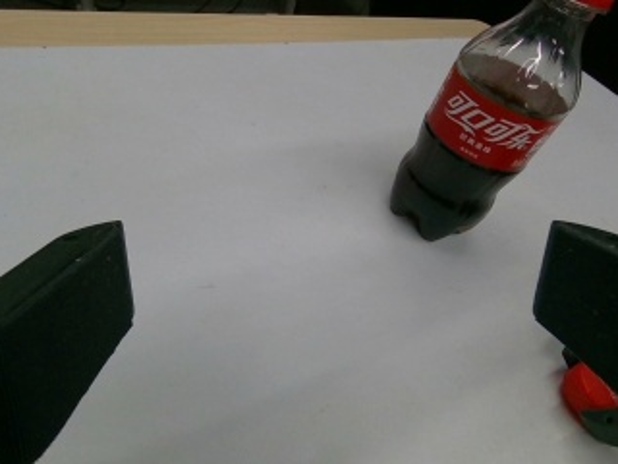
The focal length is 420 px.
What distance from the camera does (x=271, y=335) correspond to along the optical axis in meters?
0.20

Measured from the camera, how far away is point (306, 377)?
190 millimetres

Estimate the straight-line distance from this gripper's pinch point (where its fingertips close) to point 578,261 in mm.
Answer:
54

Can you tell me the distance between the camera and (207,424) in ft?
0.55

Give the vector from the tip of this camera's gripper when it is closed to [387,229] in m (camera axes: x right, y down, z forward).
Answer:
(0.040, -0.009, 0.151)

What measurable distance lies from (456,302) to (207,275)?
0.14 meters

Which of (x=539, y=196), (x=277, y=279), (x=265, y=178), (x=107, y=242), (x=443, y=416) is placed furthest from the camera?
(x=539, y=196)

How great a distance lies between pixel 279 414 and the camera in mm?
177

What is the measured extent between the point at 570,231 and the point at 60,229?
214 millimetres

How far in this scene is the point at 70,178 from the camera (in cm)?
22.7

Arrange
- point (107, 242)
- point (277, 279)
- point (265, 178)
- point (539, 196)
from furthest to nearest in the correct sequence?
1. point (539, 196)
2. point (265, 178)
3. point (277, 279)
4. point (107, 242)

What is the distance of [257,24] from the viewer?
0.44 metres

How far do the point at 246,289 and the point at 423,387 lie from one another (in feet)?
0.33

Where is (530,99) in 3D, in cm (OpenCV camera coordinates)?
(10.3, -6.1, 19.5)

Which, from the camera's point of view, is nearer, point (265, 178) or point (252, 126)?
point (265, 178)

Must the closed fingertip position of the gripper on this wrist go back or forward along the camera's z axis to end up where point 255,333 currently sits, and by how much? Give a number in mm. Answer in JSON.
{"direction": "forward", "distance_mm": 84}

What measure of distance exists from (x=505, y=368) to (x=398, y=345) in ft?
0.20

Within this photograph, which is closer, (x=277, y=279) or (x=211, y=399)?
(x=211, y=399)

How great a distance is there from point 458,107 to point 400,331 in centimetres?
11.7

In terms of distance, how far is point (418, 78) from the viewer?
40.7 cm

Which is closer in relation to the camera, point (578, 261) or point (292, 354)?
point (578, 261)

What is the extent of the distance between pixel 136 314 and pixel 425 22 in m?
0.52

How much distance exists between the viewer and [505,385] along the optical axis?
0.701ft

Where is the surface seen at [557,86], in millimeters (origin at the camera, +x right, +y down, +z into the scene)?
(115, -68, 194)

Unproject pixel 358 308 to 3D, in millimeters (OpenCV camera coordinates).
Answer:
(26, 40, 221)

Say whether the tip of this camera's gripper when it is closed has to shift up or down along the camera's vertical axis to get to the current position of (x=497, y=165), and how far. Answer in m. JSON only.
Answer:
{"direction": "up", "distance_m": 0.042}

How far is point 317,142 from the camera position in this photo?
304 millimetres
